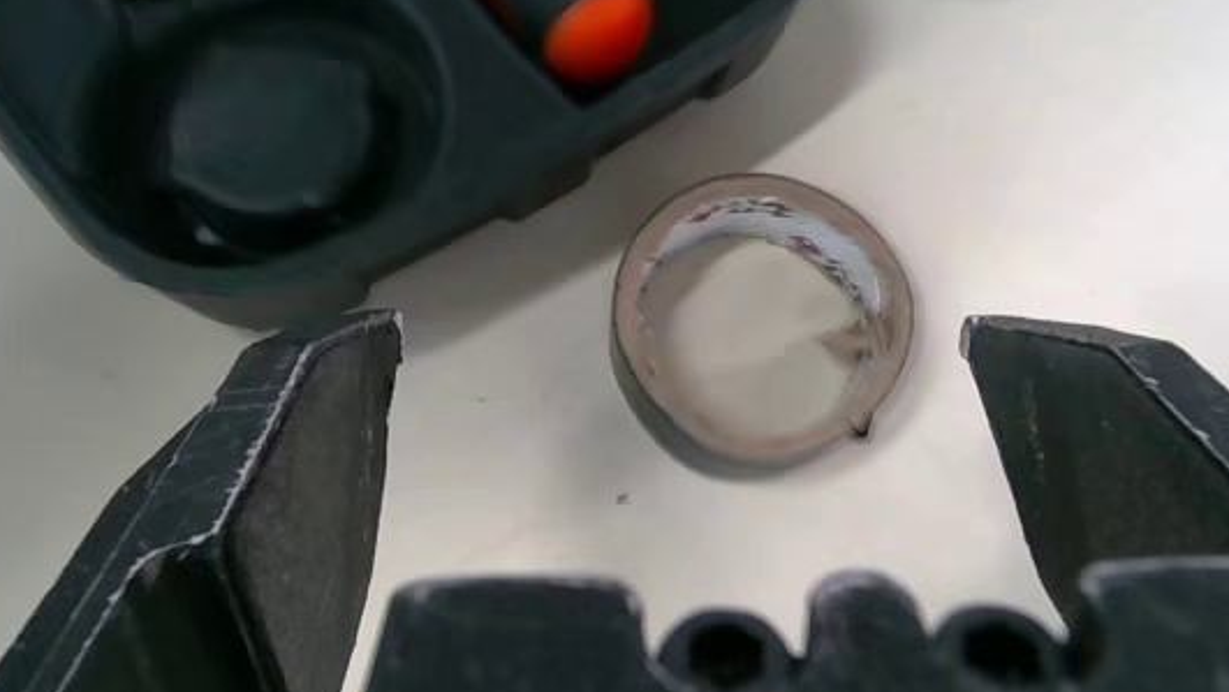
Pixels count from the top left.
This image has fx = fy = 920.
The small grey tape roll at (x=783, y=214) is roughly 50 mm across.
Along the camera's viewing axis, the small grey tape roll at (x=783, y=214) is 155 mm out.
